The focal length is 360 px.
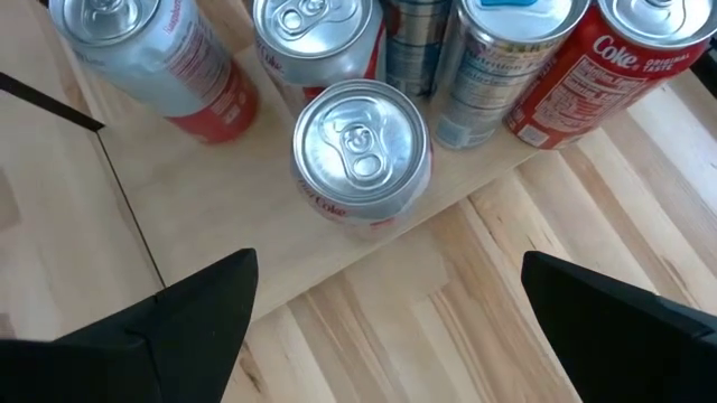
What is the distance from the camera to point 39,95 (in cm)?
23.7

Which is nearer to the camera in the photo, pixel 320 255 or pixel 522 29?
pixel 522 29

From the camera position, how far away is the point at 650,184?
0.990 ft

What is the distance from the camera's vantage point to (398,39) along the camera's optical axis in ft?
0.68

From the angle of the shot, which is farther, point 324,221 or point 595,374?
point 324,221

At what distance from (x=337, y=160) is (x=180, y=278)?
18.5 centimetres

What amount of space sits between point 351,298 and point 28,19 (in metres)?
0.43

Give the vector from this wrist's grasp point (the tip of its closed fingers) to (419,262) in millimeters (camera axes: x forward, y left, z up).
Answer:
(193, -34, -32)

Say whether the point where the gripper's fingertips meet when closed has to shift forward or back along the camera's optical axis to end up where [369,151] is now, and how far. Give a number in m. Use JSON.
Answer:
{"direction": "forward", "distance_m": 0.040}

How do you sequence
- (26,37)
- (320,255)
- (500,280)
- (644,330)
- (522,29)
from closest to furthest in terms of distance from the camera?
(644,330)
(522,29)
(320,255)
(500,280)
(26,37)

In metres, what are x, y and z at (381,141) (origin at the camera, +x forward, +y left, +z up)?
(0.150, -0.007, 0.025)

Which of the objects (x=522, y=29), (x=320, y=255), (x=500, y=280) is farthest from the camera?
(x=500, y=280)

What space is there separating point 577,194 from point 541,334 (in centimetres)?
11.9

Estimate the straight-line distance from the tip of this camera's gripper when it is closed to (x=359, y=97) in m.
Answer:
0.08

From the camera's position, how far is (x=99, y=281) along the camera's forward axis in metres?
0.31

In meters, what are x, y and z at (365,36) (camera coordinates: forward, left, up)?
(0.163, 0.000, 0.075)

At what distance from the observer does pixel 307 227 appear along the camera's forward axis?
10.54 inches

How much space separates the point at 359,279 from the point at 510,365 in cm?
13.6

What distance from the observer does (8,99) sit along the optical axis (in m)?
0.35

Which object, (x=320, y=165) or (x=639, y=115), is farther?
(x=639, y=115)

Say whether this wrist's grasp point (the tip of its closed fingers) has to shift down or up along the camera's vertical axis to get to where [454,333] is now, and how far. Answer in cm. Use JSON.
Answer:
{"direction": "down", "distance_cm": 8.7}

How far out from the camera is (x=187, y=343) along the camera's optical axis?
0.228ft

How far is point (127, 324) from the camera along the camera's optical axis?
0.06 metres

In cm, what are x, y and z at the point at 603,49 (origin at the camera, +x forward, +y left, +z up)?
(16.1, -10.6, 6.8)

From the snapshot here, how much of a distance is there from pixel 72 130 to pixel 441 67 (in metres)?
0.35

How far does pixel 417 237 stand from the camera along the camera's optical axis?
30.6cm

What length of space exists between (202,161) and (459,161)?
0.20m
